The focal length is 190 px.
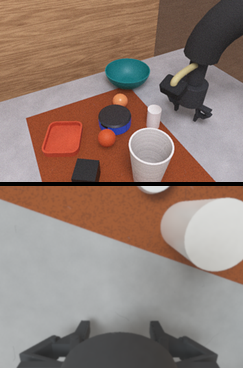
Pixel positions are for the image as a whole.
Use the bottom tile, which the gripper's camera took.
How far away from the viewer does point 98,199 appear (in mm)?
138

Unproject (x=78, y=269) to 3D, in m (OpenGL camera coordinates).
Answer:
(-0.035, 0.006, -0.157)

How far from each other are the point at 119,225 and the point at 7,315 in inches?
4.96

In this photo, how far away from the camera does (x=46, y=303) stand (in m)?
0.17

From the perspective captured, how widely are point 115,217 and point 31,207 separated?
0.198ft

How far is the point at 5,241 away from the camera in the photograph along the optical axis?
149 millimetres

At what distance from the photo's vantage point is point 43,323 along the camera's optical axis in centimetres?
17.4

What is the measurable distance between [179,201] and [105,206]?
0.177ft

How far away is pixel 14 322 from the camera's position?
0.569ft

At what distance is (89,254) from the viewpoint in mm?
153

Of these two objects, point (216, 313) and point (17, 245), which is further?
point (216, 313)

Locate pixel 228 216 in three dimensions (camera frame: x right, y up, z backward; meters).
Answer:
(0.049, 0.028, -0.087)

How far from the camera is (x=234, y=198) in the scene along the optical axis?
0.14 meters

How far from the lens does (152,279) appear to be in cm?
16.0

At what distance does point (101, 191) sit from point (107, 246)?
0.04m
